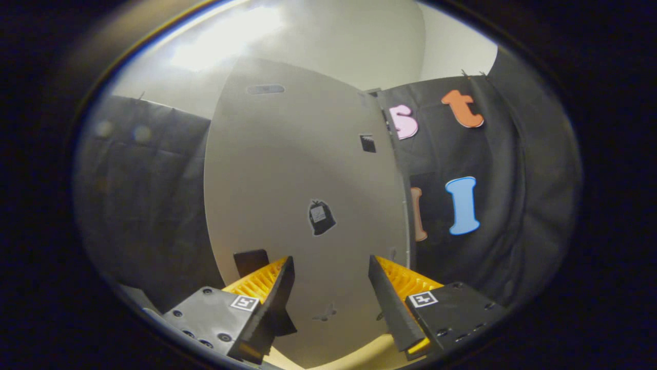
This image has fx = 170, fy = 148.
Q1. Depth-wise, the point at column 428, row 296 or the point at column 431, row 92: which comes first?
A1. point at column 428, row 296

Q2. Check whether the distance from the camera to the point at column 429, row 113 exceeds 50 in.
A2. no

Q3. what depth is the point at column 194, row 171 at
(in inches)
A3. 26.8

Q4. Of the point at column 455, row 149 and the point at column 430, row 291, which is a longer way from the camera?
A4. point at column 455, row 149

